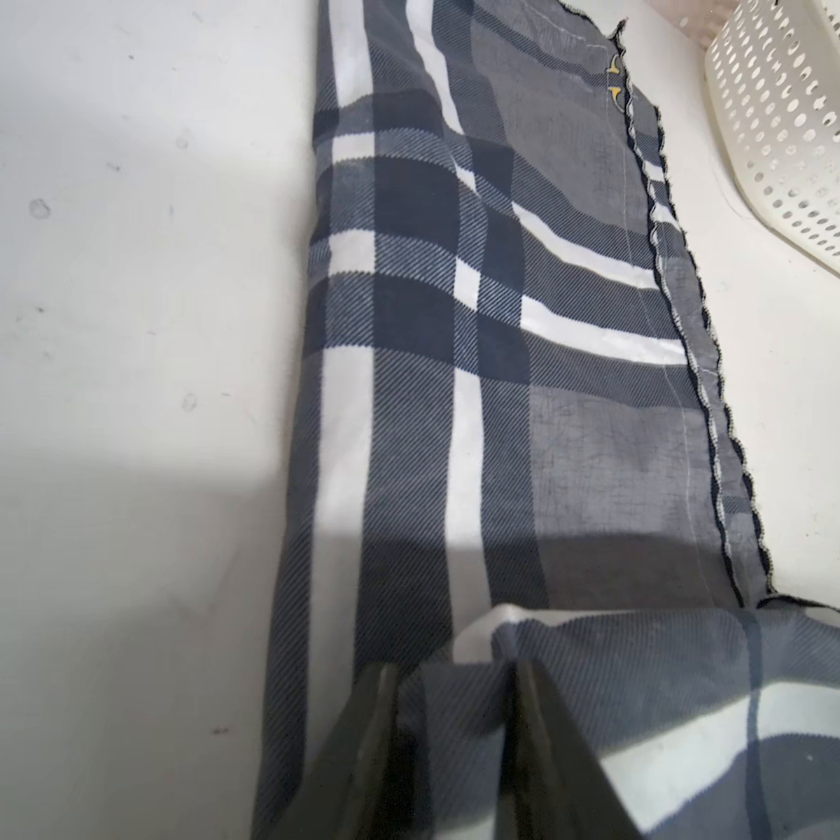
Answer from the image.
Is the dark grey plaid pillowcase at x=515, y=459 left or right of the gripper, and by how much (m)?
0.018 meters right
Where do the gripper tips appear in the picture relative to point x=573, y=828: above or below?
above
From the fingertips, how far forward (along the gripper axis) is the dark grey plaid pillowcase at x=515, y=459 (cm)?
6.6 centimeters
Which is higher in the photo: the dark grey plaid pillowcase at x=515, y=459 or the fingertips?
the dark grey plaid pillowcase at x=515, y=459
